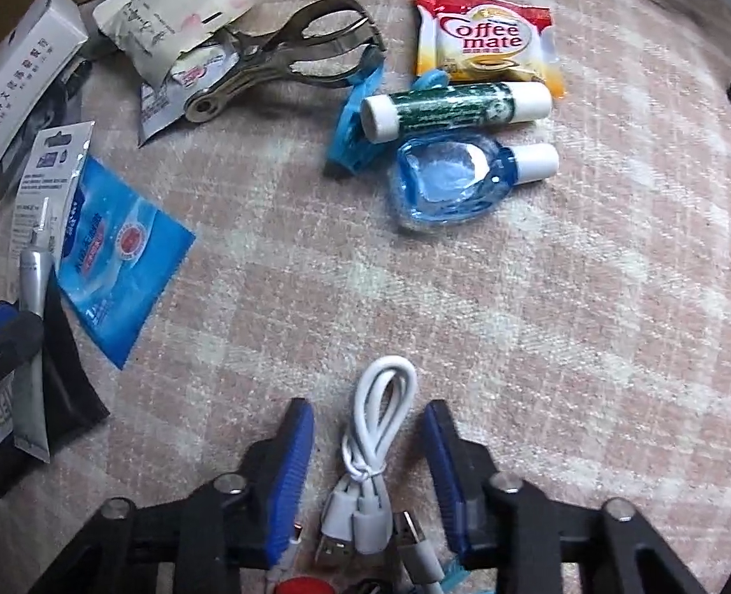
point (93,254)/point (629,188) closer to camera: Point (629,188)
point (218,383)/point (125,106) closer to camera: Point (218,383)
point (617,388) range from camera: 0.13 m
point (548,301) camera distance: 0.14 m
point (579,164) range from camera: 0.14 m
